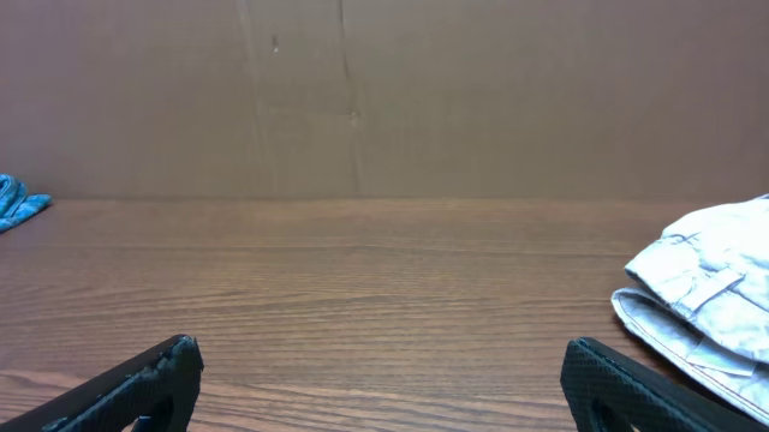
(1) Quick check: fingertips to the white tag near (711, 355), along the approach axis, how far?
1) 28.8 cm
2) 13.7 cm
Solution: 2
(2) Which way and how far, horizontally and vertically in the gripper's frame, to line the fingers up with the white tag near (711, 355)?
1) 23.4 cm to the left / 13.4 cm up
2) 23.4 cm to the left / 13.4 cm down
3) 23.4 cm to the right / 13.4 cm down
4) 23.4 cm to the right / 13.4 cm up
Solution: 3
